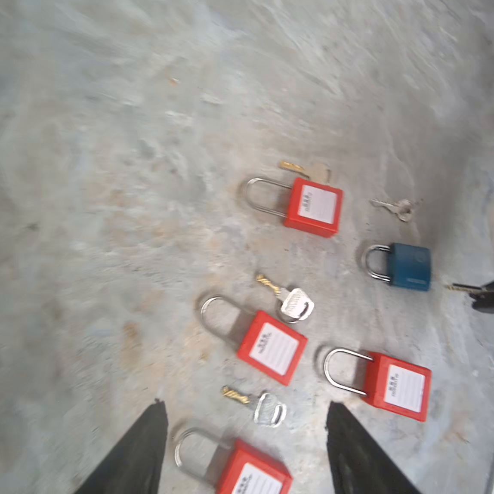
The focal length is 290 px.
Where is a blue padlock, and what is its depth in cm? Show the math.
Pixel: (409, 260)
Edge pixels: (361, 258), (430, 271)
Span in pixels = √((430 - 361)² + (271 - 258)²) = 70 px
Real span ≈ 6.1 cm
Distance from the camera = focal length · real span / span in pixels = 290 · 6.1 / 70 = 25.3 cm
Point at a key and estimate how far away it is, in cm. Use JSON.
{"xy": [268, 409], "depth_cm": 23.5}
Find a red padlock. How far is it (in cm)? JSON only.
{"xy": [271, 347], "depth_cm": 22.5}
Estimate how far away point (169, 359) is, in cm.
23.4
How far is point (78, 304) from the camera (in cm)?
23.5
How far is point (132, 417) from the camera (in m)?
0.22
